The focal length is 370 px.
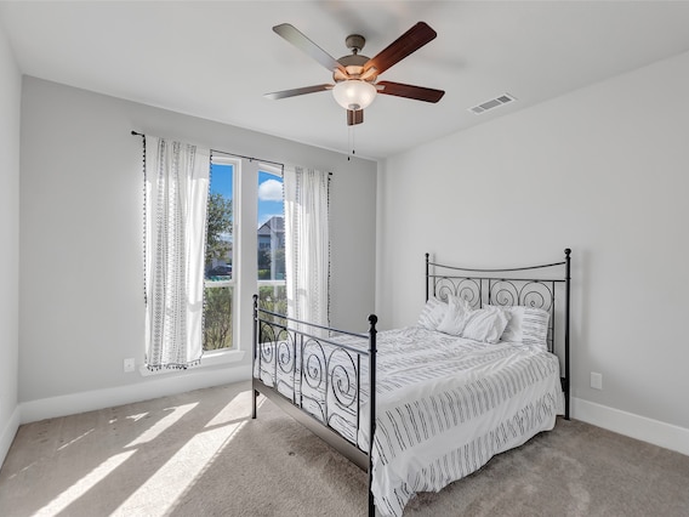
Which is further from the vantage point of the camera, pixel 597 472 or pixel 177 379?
pixel 177 379

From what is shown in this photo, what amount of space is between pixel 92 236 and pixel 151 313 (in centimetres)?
83

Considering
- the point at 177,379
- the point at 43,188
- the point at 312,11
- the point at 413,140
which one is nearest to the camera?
the point at 312,11

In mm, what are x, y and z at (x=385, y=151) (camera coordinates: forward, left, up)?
(4890, -542, 1413)

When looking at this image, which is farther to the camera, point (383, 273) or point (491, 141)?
point (383, 273)

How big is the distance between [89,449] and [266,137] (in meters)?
3.27

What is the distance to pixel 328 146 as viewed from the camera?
15.4ft

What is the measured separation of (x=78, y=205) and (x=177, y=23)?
1.83m

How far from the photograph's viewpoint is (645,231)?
8.95 ft

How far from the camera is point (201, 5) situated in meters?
2.21

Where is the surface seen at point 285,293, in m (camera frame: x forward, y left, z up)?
(4.51, 0.70, -0.42)

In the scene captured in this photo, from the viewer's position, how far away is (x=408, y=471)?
74.2 inches

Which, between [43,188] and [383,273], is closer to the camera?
[43,188]

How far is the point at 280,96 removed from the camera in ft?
8.36

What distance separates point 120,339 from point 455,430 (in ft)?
9.79

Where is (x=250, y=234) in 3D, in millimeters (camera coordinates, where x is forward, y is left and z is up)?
(4182, 1038, 263)

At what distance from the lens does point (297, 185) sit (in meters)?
4.43

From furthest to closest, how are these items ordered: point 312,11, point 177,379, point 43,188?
point 177,379 → point 43,188 → point 312,11

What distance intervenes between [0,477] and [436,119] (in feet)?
14.1

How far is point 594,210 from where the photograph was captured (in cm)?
302

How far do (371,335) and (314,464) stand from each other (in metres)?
1.07

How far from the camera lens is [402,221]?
4.94m

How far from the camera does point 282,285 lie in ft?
14.8
